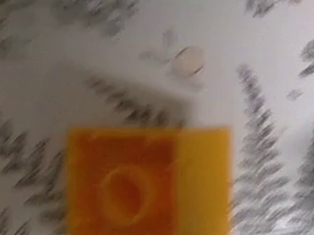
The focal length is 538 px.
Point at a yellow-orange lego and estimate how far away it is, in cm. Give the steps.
Position in the image: (146, 195)
Opposite edges: (65, 199), (229, 199)
Size in pixels = 229 - 65 = 164 px
True size: about 4.0 cm
Distance from the camera = focal length * true size / size in pixels = 538 * 4.0 / 164 = 13.1 cm
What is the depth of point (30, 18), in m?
0.139
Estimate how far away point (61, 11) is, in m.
0.141
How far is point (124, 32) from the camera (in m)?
0.144
